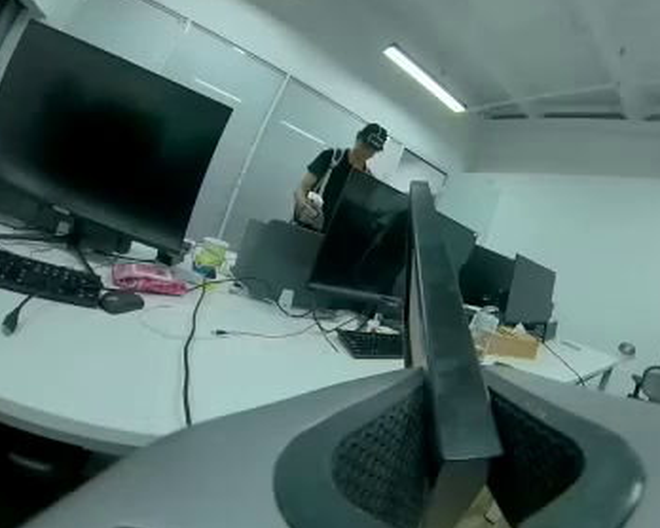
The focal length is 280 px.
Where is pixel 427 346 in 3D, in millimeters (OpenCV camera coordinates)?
(34, 31, 98)

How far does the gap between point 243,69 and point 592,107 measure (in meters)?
4.213

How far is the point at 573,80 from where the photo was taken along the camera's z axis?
1.994m

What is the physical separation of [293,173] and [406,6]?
235.4 cm

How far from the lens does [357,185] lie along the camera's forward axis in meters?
0.780

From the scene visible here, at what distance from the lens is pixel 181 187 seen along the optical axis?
26.15 inches

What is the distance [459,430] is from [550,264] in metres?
3.392

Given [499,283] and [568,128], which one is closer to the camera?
[499,283]

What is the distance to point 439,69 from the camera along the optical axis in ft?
10.575

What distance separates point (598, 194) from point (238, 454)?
3.628 meters

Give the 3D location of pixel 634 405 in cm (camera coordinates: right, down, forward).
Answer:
(7.7, 4.4, 4.5)

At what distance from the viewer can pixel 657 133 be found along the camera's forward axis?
1514 millimetres

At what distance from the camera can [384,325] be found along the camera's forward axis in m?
1.007

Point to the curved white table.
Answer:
(38, 359)

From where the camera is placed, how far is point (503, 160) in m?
3.408

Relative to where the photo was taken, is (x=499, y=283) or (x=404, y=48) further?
(x=404, y=48)

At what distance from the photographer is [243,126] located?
2.991 metres
